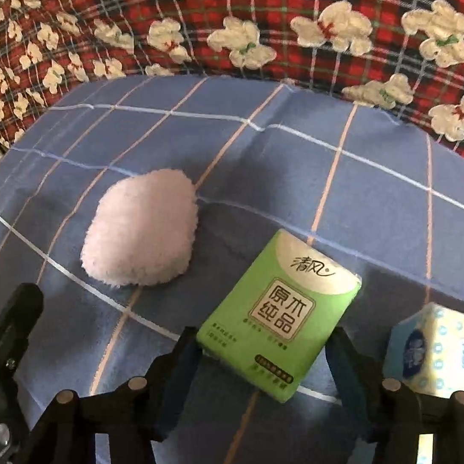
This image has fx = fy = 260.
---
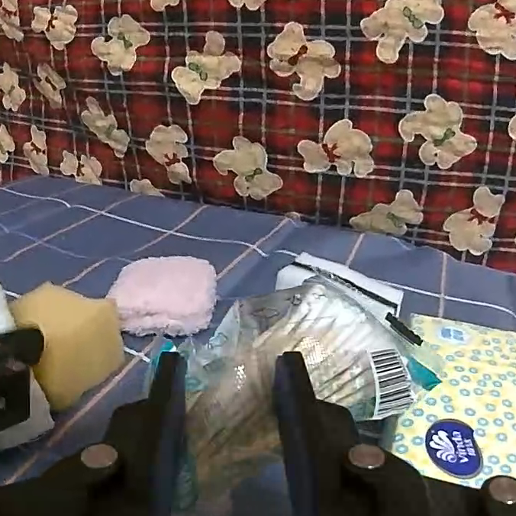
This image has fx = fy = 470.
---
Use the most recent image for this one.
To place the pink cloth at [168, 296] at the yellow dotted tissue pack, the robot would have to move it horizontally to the right in the image.
